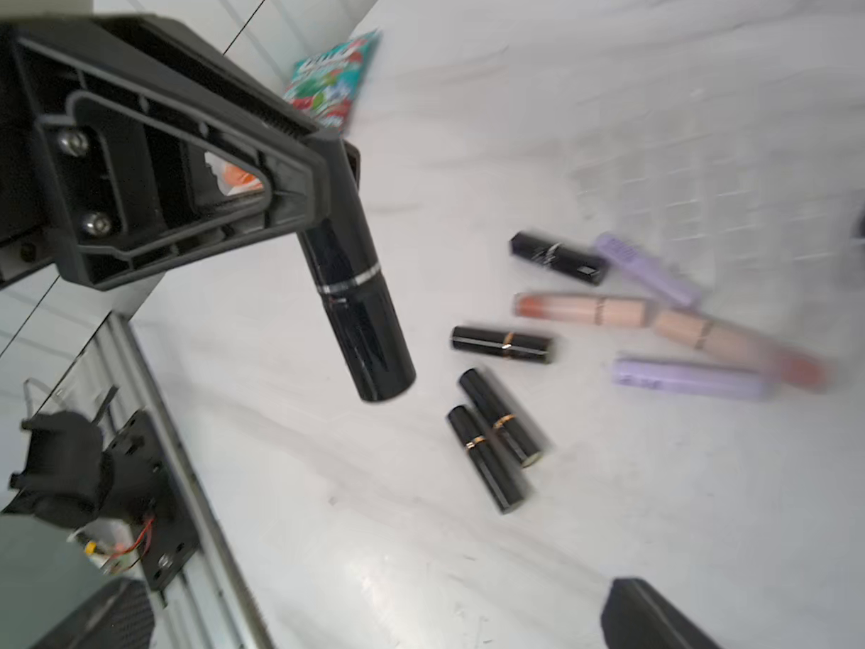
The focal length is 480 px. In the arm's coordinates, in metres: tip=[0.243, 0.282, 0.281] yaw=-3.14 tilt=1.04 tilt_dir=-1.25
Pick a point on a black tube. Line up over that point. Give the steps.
Black tube: pixel (335, 255)
Spot straight below the gripper: (572, 610)
Offset right in the image ≈ -0.015 m
Offset up in the image ≈ 0.085 m
Image right, in the arm's axes = (cos(yaw), sin(yaw)) = (cos(-3.14), sin(-3.14)) = (-1.000, -0.002)
Image up, in the arm's axes = (-sin(yaw), cos(yaw)) = (0.002, -1.000)
Move = offset right × image right + offset up × image up = -0.015 × (-1.000, -0.002) + 0.085 × (0.002, -1.000) = (0.015, -0.085) m
Goal = tip + move = (0.243, 0.282) + (0.015, -0.085) = (0.258, 0.197) m
Distance to move = √(0.015² + (-0.085)²) = 0.086 m
Lined up before moving (within 0.02 m)? 0.086 ≥ 0.02, so no
